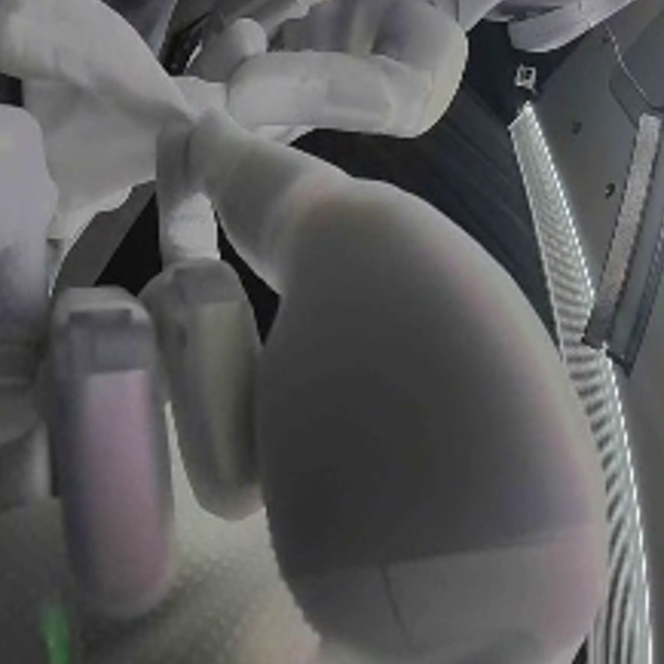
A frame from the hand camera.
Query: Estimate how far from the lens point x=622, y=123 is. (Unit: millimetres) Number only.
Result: 1607
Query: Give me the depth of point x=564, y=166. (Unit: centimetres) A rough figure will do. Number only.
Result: 193
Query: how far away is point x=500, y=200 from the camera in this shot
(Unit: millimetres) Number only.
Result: 1864
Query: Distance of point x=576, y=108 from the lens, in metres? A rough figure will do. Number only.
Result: 1.92
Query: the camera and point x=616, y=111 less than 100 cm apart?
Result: no
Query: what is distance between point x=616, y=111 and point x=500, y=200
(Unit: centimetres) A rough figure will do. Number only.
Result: 71
